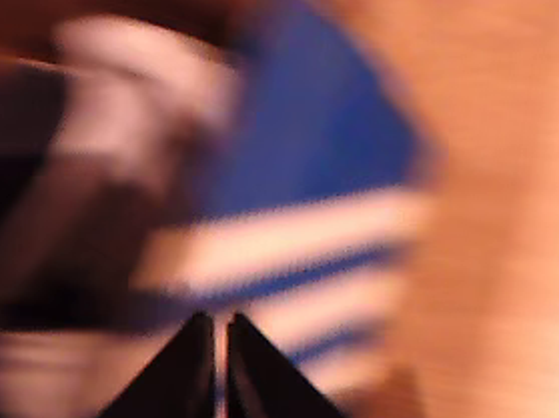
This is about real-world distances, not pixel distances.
What's the as-the-crow-flies distance from the spot at (403, 261) to the spot at (365, 7)?

Roughly 10 centimetres.

what depth is the spot at (545, 209) at

Roughly 28 centimetres.

I need to know: is the spot at (527, 333) nearer the camera than the spot at (365, 7) is?

Yep.

What's the depth to the spot at (403, 261)?

Roughly 29 centimetres.

How far away from the viewer does the spot at (519, 223) sit?

Roughly 28 centimetres.

what's the real distance the spot at (371, 357) to the spot at (519, 223)

Roughly 6 centimetres.

Tell me how far into the scene the spot at (371, 357) sits, measured from the camera.

Roughly 29 centimetres.

